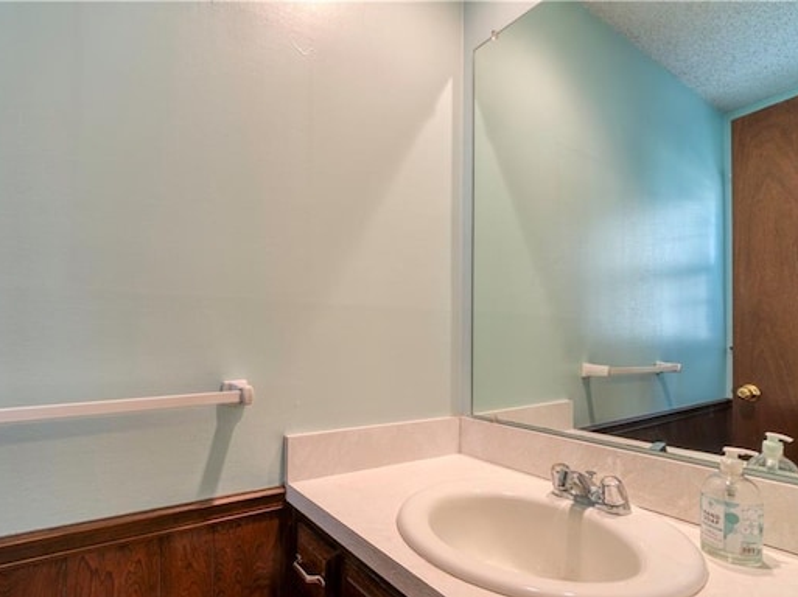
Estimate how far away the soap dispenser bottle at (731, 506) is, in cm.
69.7
